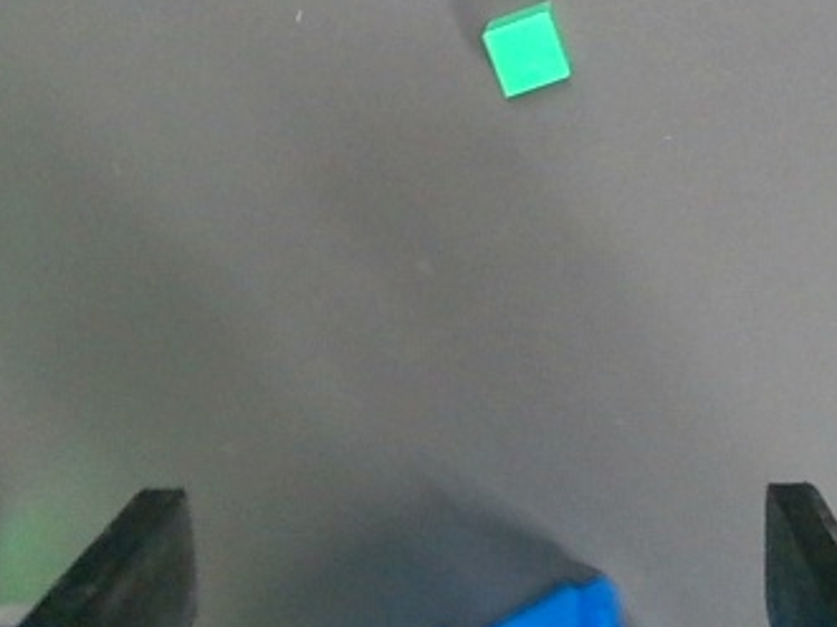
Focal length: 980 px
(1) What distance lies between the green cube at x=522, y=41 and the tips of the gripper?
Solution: 38.1 centimetres in a straight line.
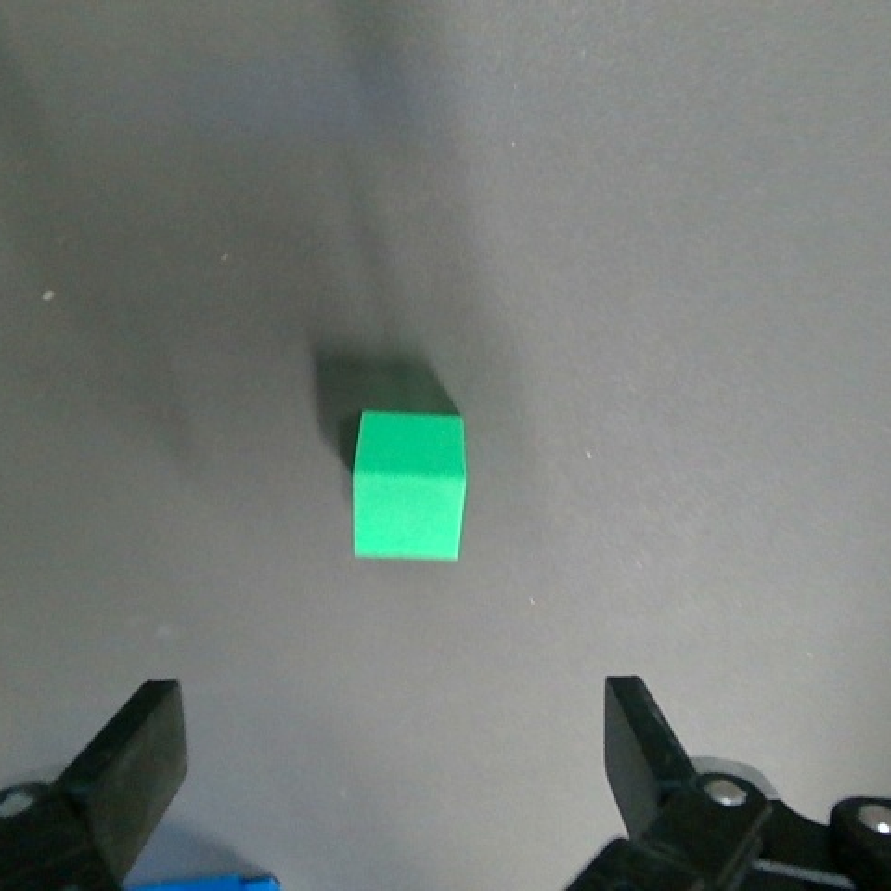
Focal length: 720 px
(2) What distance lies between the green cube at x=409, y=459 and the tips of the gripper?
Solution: 8.6 centimetres in a straight line.
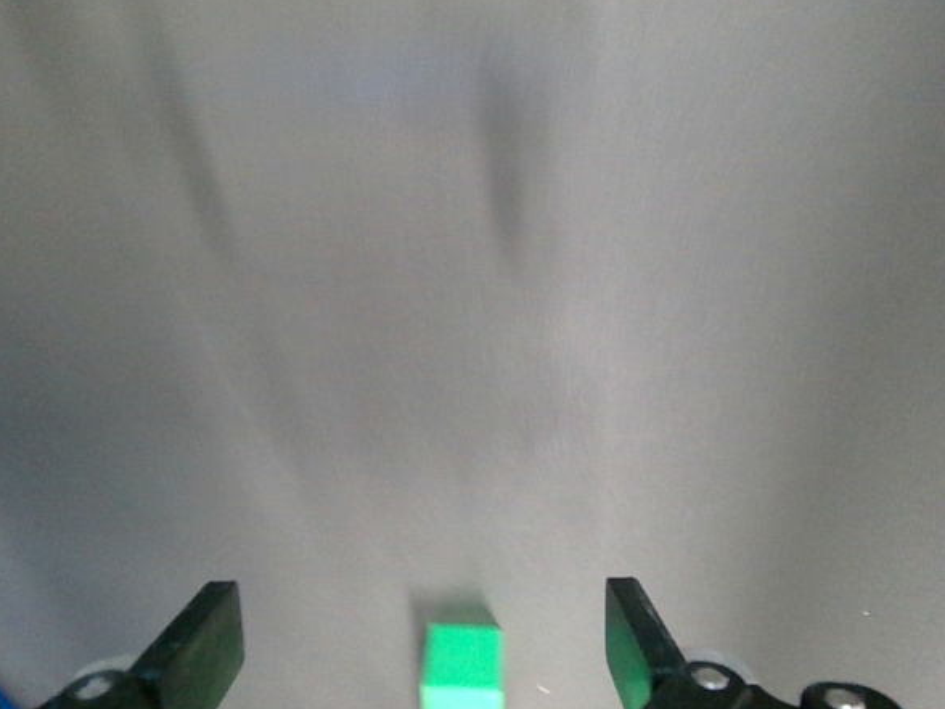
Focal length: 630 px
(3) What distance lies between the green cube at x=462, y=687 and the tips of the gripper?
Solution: 15.0 centimetres in a straight line.
